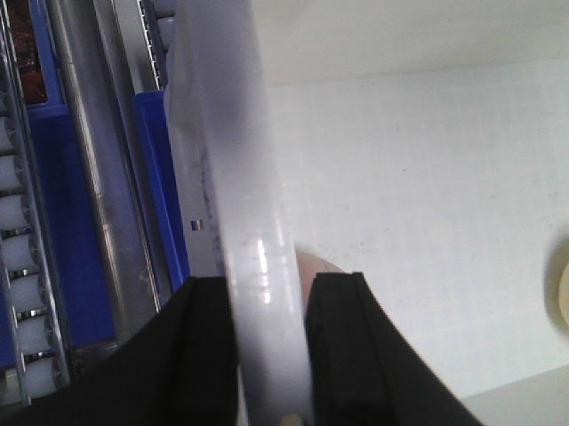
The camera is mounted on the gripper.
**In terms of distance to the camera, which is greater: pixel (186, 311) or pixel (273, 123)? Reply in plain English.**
Pixel (273, 123) is more distant.

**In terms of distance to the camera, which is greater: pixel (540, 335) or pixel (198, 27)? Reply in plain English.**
Pixel (540, 335) is more distant.

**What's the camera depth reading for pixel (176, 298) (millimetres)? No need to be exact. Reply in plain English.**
Maybe 97 mm.

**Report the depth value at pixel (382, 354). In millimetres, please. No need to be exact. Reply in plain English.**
Around 79 mm.

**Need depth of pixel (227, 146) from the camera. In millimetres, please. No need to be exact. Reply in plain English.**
It's 89 mm away.

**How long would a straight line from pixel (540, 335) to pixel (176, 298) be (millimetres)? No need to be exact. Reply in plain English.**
My estimate is 364 mm.

